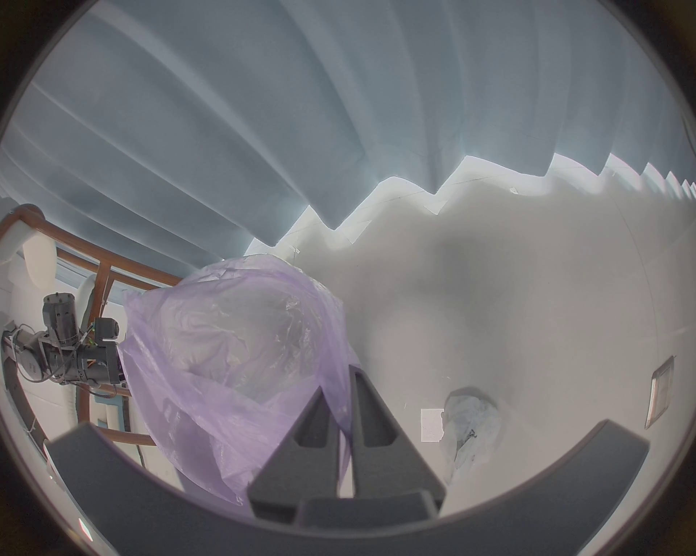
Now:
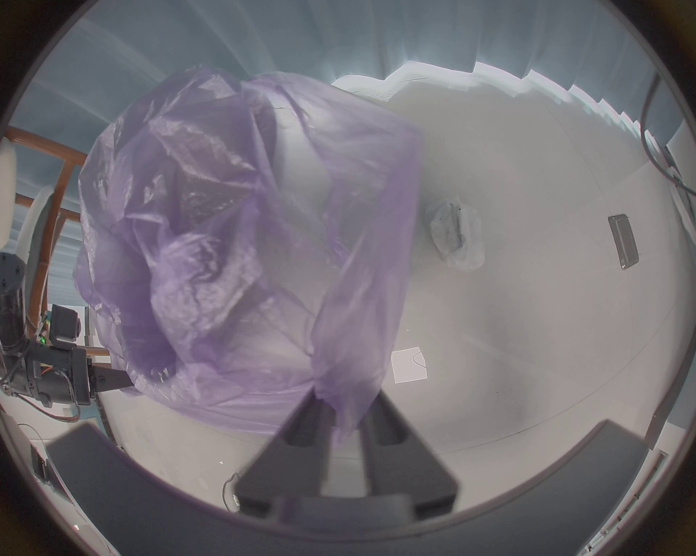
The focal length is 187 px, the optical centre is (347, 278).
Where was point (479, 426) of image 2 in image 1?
out of view
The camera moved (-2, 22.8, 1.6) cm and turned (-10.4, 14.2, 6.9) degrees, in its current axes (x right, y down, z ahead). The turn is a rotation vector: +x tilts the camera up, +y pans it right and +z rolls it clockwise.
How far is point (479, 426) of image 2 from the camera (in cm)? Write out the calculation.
Same point in image 1: out of view, so can't triangulate
Estimated depth: about 20.1 cm
